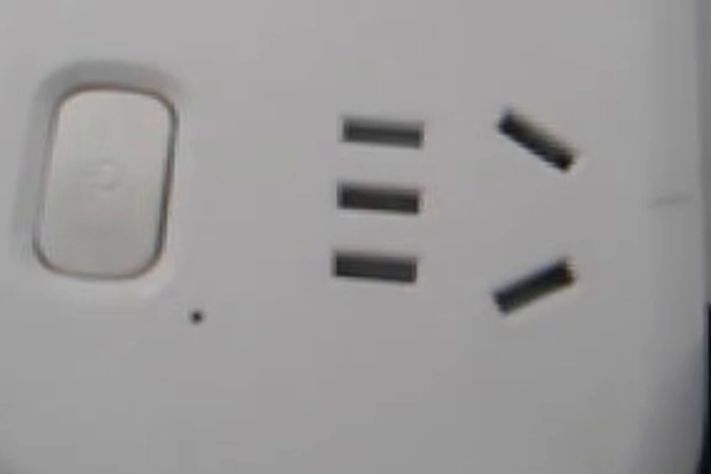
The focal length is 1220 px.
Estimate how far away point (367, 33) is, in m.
0.10
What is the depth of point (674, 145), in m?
0.10
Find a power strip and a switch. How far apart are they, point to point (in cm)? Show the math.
Power strip: pixel (315, 268), depth ≈ 9.8 cm
Switch: pixel (106, 180), depth ≈ 10.1 cm
Offset across the image ≈ 1.8 cm
Depth offset = 10.1 − 9.8 = 0.3 cm
Straight-line distance = √(offset across the image² + depth offset²) = √(1.8² + 0.3²) = 1.8 cm
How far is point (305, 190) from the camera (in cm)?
10.0
